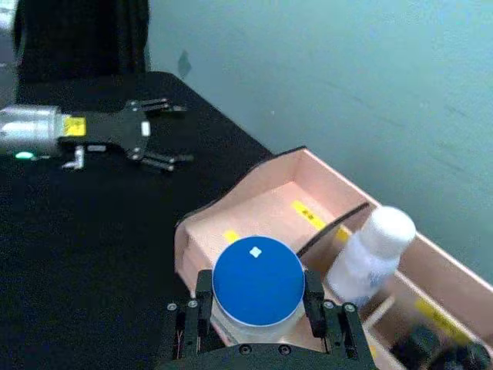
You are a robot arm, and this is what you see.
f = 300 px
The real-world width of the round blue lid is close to 46 mm.
